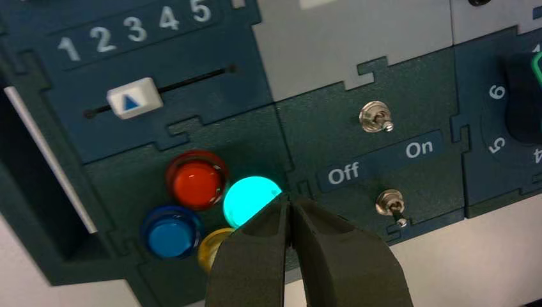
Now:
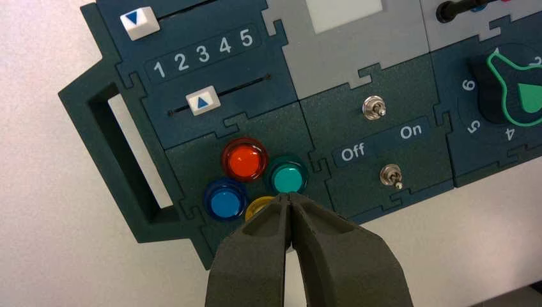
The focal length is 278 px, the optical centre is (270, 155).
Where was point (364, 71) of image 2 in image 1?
[365, 67]
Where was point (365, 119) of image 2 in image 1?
[362, 132]
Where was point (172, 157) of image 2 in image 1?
[94, 174]
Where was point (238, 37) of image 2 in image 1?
[187, 7]
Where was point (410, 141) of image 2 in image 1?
[417, 161]
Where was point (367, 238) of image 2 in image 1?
on the gripper
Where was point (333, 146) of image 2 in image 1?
[319, 165]
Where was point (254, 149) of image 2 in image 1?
[210, 167]
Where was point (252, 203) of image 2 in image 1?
[208, 237]
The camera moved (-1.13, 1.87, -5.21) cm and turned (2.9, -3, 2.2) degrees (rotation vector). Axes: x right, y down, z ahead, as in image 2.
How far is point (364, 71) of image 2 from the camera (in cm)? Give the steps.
Match in image 1: (365, 67)
Lens distortion: small
With the camera's turn undone = (365, 67) rotated by (-2.9, 3, -2.2) degrees = (377, 77)
Shift in x = 377 − 364 = 13 px
Pixels from centre = 377 − 270 = 107 px
Depth = (focal length × move right − pixels from centre × move ahead) ÷ shift = (278 × (-1.13) − 107 × (-5.21)) ÷ 13 = (-314.14 − (-557.47)) ÷ 13 = 243.33 ÷ 13 = 18.7 cm
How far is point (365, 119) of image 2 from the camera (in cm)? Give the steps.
Match in image 1: (362, 132)
Lens distortion: small
With the camera's turn undone = (362, 132) rotated by (-2.9, 3, -2.2) degrees = (377, 142)
Shift in y = 142 − 119 = 23 px
Pixels from centre = 142 − 155 = -13 px
Depth = (focal length × move down − pixels from centre × move ahead) ÷ shift = (278 × 1.87 − (-13) × (-5.21)) ÷ 23 = (519.86 − 67.73) ÷ 23 = 452.13 ÷ 23 = 19.7 cm
